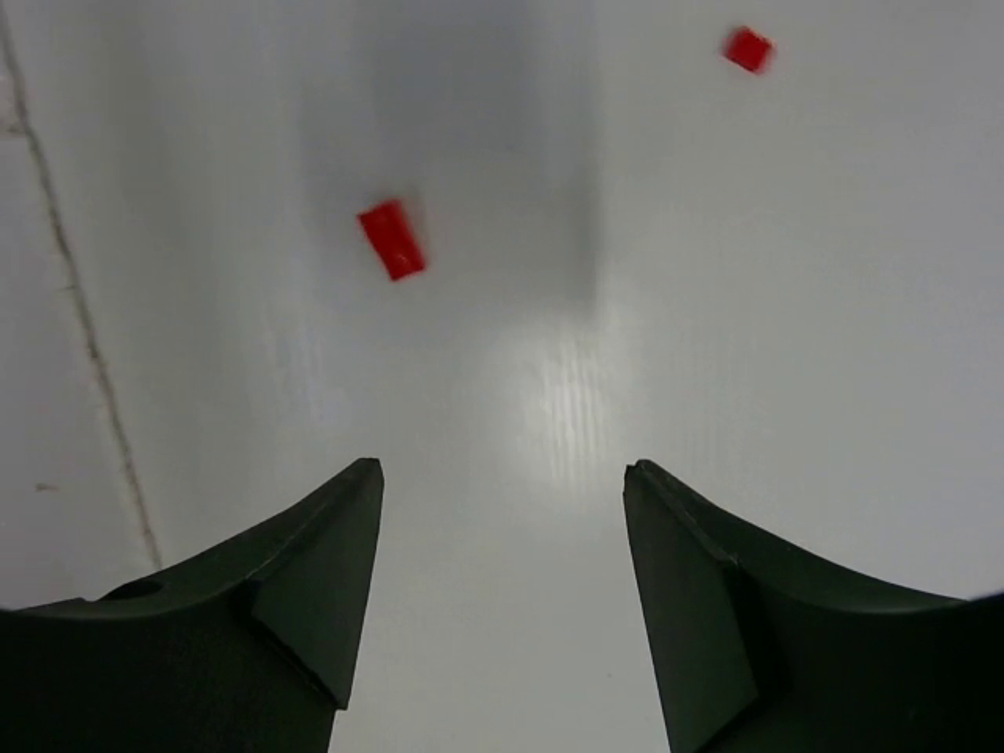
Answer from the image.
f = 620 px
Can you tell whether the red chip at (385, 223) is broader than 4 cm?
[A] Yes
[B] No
B
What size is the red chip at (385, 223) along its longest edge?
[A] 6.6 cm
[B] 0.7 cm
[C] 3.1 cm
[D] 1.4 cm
C
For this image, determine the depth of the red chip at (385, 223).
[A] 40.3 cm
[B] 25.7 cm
B
